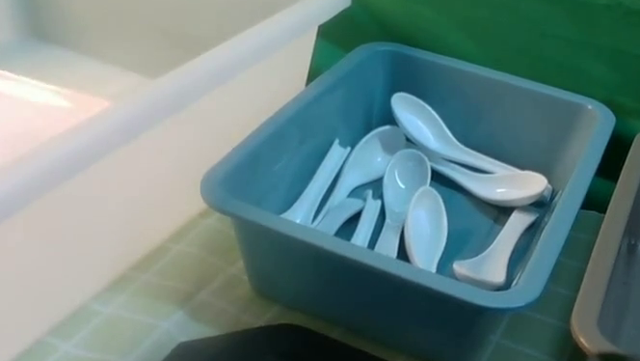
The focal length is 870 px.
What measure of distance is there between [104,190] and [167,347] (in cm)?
10.5

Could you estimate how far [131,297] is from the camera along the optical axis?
0.59 meters

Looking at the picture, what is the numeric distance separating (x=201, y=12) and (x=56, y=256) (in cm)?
33.9

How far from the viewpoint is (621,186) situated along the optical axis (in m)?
0.58

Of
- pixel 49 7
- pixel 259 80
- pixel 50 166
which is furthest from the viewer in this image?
pixel 49 7

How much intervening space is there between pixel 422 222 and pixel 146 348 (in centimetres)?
21.0

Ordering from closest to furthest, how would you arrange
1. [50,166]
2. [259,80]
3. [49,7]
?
1. [50,166]
2. [259,80]
3. [49,7]

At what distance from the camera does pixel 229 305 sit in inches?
22.80

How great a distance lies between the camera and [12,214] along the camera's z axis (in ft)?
1.42

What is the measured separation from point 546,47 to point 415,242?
21.2 centimetres

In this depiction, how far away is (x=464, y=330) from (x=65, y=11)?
54.9cm

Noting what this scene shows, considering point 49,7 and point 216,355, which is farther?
point 49,7

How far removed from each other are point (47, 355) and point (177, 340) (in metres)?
0.08

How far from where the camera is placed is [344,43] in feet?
2.63

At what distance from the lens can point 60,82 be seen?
0.83m

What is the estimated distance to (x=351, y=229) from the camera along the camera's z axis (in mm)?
629

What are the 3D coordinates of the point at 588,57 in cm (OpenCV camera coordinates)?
(21.5, -9.9, 68.7)

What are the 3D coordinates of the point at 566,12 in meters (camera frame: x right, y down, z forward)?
(0.194, -0.133, 0.679)

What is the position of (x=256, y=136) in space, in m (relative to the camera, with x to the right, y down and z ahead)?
(-0.041, -0.029, 0.582)

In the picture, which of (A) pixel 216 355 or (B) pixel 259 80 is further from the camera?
(B) pixel 259 80

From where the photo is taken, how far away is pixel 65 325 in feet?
1.85

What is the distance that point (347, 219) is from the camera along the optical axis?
63.4 centimetres
